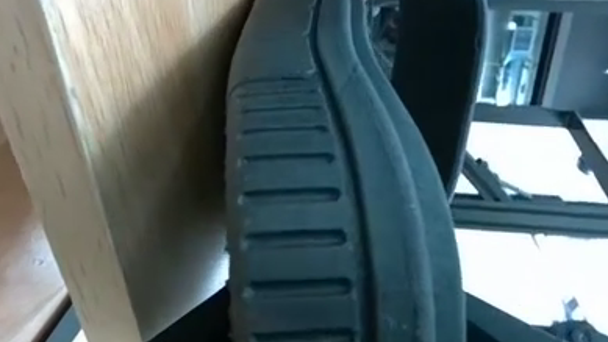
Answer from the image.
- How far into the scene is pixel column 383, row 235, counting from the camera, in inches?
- Depth: 2.8 in.
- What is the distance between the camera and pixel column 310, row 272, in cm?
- Roughly 6.7 cm.
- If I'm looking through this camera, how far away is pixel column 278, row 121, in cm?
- 8.2 cm or so.
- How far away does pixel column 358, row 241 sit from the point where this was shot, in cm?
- 7.0 cm from the camera.
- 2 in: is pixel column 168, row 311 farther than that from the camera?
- Yes.
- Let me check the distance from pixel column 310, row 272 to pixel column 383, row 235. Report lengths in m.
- 0.012 m
